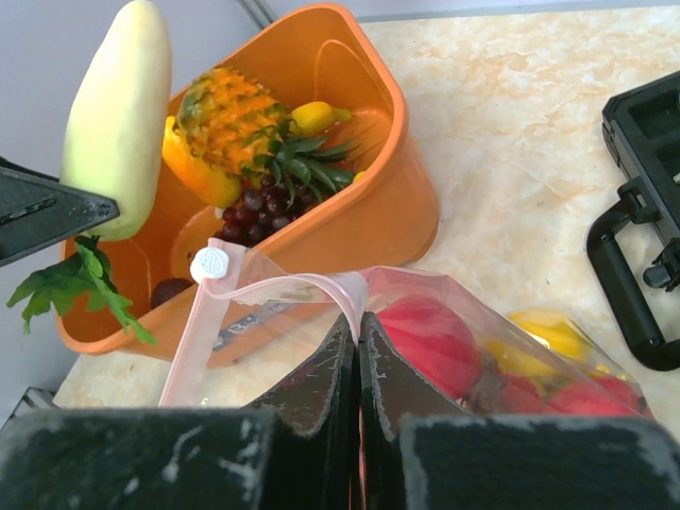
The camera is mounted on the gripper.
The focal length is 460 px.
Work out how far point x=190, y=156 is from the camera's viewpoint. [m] about 0.494 m
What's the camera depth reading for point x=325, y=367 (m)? about 0.099 m
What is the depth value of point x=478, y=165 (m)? about 0.498 m
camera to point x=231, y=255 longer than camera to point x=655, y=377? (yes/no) no
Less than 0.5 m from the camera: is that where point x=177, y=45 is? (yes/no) no
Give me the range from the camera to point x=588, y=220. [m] about 0.413 m
